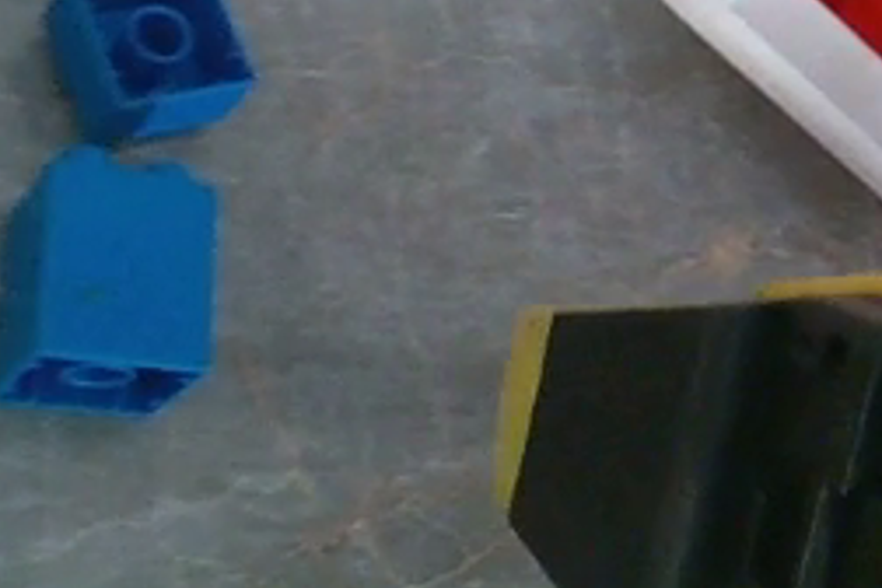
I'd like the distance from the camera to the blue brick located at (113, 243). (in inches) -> It's roughly 9.9 inches from the lens.
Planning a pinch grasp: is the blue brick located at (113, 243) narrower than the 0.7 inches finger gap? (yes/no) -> No.
